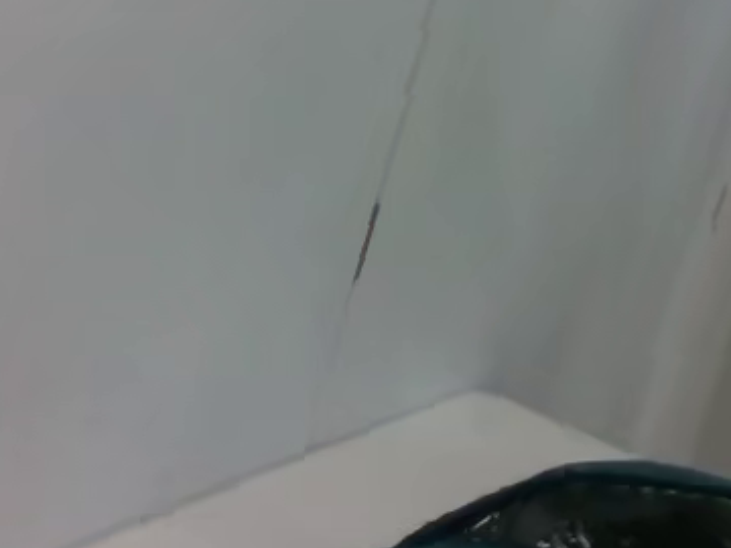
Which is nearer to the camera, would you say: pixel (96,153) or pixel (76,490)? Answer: pixel (96,153)
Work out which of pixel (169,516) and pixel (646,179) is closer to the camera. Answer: pixel (169,516)
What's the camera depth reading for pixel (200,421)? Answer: 58.9 centimeters
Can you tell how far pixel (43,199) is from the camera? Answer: 44.4 centimeters
